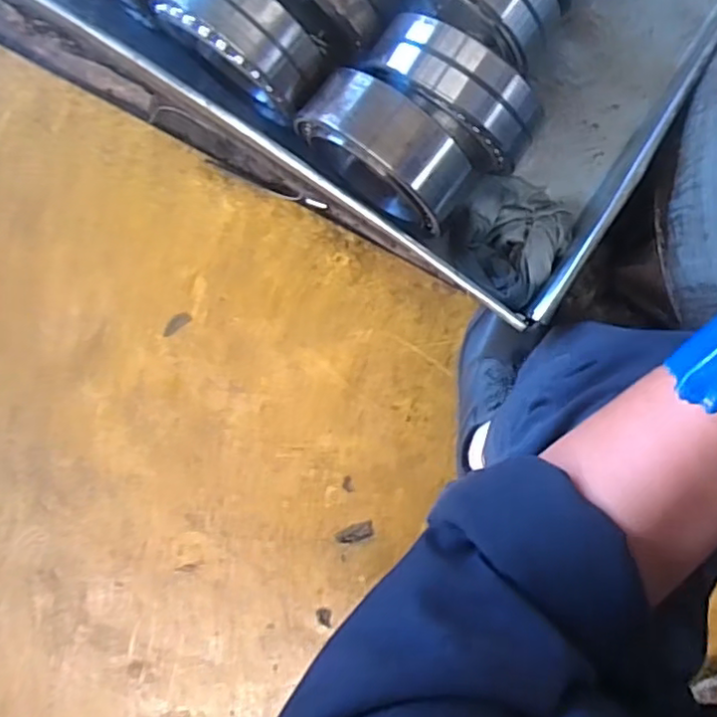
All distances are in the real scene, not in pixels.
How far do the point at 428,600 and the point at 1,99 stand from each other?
82.4 cm

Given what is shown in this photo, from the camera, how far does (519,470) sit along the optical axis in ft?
1.00

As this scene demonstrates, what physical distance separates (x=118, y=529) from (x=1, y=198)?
17.55 inches

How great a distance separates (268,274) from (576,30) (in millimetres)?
461

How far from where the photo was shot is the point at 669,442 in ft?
0.90

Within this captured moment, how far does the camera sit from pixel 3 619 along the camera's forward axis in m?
0.91

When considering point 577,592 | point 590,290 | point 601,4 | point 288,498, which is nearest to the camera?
point 577,592

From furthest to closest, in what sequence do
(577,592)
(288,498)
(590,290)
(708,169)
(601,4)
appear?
(288,498) > (590,290) > (601,4) > (708,169) > (577,592)

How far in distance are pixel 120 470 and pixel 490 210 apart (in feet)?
1.87

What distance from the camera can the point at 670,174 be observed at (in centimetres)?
56.5

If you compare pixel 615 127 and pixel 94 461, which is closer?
pixel 615 127

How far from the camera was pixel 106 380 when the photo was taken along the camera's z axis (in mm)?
851

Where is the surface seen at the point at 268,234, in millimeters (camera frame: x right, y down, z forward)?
(-111, -160, 808)

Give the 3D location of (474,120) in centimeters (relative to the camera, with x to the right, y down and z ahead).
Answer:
(10.1, -20.6, 52.8)

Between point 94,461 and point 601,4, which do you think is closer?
point 601,4

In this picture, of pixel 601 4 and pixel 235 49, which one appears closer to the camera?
pixel 235 49

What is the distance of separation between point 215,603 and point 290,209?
505 mm

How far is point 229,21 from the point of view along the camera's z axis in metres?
0.53

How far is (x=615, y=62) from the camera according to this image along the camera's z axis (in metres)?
0.63

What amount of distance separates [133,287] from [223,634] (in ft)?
1.48

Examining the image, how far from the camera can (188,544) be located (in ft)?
2.83

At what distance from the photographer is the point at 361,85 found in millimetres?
530

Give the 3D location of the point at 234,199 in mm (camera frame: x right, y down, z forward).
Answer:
(-155, -204, 808)
